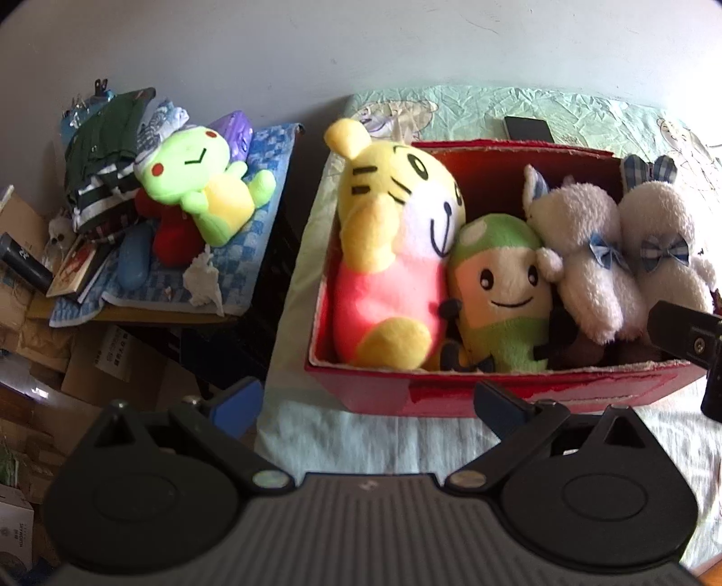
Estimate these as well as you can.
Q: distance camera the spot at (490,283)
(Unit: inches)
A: 8.1 inches.
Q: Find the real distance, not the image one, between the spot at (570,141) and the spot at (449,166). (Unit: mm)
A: 321 millimeters.
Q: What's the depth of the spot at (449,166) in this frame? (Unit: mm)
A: 261 millimeters.
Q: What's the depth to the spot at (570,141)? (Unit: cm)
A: 41.7 centimeters.
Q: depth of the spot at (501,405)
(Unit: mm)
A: 109 millimeters.
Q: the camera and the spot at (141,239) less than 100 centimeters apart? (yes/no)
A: Yes.
